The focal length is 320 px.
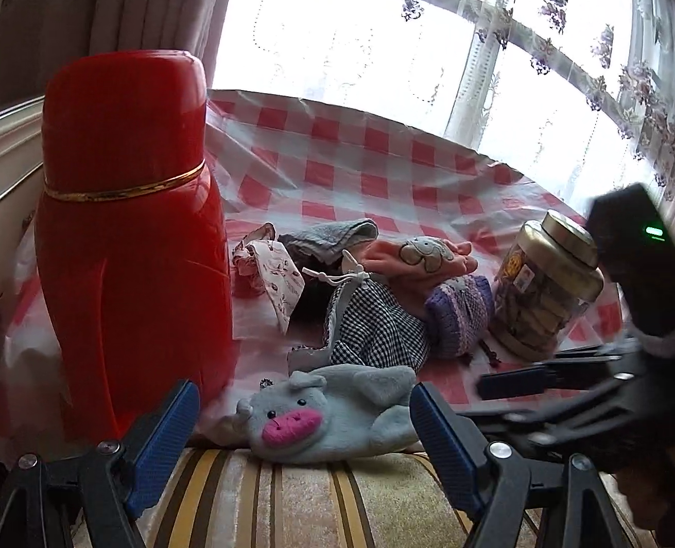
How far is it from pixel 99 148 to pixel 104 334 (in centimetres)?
9.1

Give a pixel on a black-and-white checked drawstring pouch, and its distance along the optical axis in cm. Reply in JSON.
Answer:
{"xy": [375, 327], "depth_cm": 26.3}

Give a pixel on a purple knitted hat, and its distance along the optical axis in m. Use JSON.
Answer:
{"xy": [458, 314], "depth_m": 0.304}

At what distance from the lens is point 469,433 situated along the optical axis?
0.08 metres

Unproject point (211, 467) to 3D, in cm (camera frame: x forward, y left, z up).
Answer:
(15.8, 7.5, -11.9)

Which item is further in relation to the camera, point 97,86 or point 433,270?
point 433,270

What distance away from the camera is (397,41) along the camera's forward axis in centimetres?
59.5

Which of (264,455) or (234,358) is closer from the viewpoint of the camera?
(264,455)

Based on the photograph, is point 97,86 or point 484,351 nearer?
point 97,86

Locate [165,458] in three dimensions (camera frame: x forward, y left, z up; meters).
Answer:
(0.070, 0.049, -0.053)

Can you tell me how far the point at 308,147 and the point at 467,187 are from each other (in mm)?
363

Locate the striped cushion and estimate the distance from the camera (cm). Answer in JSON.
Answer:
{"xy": [309, 522], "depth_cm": 12.4}

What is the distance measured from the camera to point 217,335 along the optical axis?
0.18 metres

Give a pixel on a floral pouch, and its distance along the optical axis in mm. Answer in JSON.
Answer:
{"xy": [267, 270], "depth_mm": 270}

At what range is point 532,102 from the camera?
690mm

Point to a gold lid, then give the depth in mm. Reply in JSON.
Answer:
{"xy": [571, 237], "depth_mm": 291}

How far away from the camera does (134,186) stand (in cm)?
11.4

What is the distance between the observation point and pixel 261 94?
59.2 centimetres

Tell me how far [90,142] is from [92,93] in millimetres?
22

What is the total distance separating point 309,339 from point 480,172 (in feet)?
2.03

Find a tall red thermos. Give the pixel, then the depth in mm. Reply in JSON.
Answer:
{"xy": [129, 228], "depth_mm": 117}

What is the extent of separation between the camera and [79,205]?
0.337ft

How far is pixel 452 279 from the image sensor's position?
0.33 m
